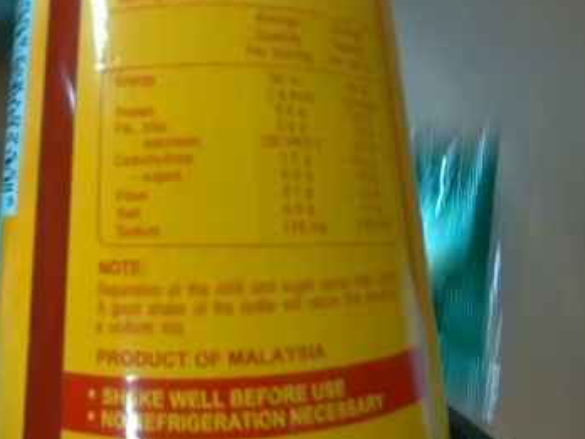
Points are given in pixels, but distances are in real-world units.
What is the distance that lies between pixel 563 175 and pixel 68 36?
1.032ft

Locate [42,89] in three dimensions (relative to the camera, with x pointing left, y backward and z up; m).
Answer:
(0.031, -0.065, 0.016)

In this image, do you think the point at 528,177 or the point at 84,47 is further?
the point at 528,177

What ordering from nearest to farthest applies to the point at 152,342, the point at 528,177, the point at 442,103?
1. the point at 152,342
2. the point at 528,177
3. the point at 442,103

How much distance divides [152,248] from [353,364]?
0.026m

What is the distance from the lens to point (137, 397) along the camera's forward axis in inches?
2.22

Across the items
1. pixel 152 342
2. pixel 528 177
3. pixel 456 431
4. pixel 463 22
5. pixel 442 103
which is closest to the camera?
pixel 152 342

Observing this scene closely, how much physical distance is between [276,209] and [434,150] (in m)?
0.291

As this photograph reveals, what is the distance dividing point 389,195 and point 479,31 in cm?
35.0

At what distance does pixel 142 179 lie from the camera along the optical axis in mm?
61

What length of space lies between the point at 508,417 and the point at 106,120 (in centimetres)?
25.8

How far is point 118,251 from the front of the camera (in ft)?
0.195

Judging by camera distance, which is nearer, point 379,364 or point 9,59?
point 379,364

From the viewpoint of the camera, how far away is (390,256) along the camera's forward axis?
0.071 meters

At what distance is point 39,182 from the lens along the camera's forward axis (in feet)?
0.206

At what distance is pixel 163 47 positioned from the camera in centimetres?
6.4

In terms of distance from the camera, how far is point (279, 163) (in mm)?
65

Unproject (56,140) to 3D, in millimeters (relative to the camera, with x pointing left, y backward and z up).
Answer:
(29, -63, 10)

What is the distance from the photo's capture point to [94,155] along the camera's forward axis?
2.43 inches

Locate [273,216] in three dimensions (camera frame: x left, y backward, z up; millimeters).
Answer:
(2, -63, 0)

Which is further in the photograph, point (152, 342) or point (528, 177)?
point (528, 177)

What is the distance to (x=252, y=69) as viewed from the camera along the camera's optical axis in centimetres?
6.6

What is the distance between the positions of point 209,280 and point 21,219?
0.025 m
